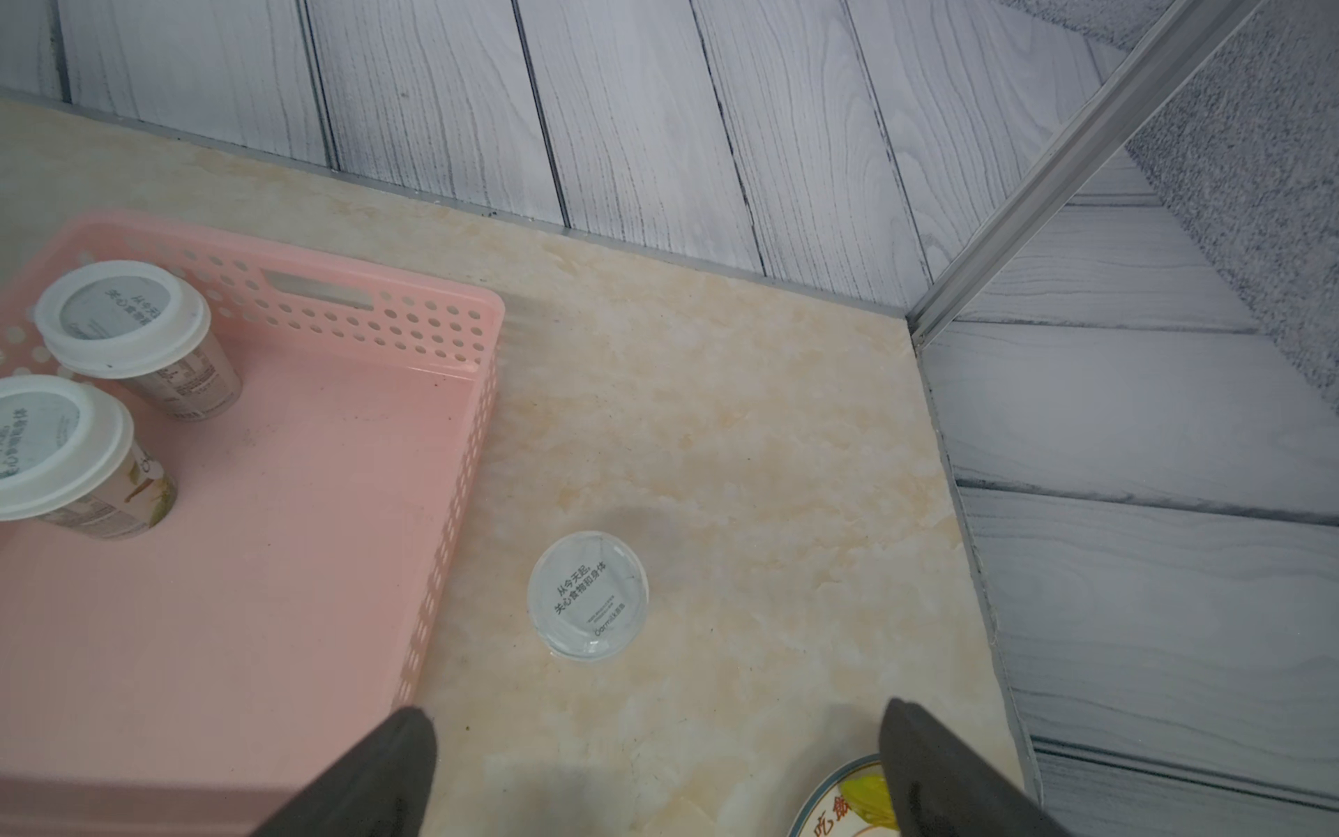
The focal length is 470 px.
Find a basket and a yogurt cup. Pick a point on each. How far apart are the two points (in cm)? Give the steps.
Basket: pixel (211, 649), depth: about 26.3 cm
Yogurt cup: pixel (123, 321), depth: about 26.8 cm
Gap across the image: about 18.2 cm
Depth gap = 26.8 - 26.3 = 0.5 cm
Total distance = sqrt(gap across the image^2 + depth gap^2) = sqrt(18.2^2 + 0.5^2) = 18.2 cm
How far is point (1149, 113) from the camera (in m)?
0.345
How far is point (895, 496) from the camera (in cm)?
43.4
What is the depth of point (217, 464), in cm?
30.7
